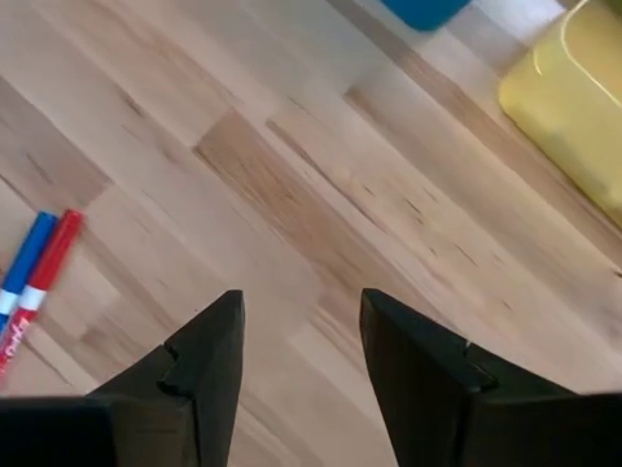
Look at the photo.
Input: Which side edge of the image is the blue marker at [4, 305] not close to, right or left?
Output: Right
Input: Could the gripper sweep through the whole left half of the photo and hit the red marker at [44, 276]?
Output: Yes
